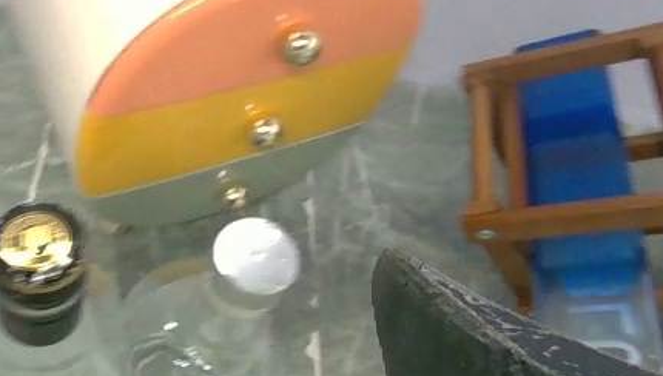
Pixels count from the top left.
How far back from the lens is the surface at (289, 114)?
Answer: 43 centimeters
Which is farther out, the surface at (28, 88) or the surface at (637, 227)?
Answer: the surface at (28, 88)
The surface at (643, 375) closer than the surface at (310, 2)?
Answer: yes
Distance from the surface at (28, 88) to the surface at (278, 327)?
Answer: 28 centimeters
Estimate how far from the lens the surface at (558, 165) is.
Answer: 46 centimeters
